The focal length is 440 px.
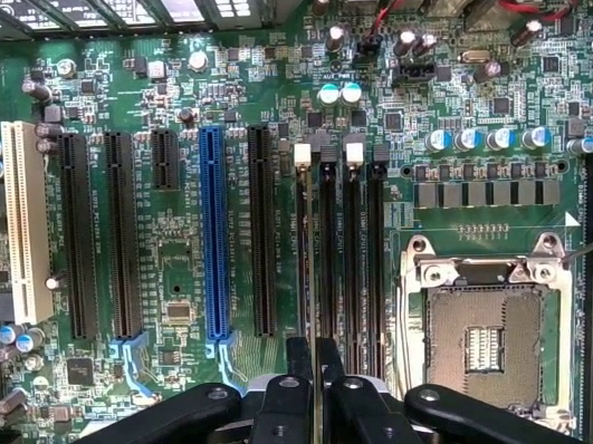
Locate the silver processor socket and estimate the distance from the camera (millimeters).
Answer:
(489,335), 195 millimeters

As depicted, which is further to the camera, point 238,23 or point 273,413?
point 238,23

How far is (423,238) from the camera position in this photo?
0.634ft

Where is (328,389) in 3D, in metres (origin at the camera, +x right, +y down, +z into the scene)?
(0.008, 0.044, 0.115)

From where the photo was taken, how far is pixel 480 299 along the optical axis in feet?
0.64

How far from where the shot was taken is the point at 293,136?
0.19 meters

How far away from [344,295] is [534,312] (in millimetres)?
83

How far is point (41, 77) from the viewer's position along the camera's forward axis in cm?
18.8

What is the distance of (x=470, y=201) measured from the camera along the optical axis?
0.19 meters

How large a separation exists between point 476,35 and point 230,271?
0.15m

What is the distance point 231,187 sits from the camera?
0.632ft

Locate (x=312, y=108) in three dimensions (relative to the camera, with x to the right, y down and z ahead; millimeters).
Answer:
(7, -49, 191)

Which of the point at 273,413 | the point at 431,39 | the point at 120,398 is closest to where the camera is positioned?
the point at 273,413

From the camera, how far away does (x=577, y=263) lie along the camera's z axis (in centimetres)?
19.5

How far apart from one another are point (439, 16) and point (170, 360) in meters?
0.19

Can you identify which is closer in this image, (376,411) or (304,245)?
(376,411)

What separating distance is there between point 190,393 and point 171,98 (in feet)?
0.43

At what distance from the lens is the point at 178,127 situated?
0.628 ft

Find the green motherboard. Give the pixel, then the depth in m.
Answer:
(178, 267), 0.195 m
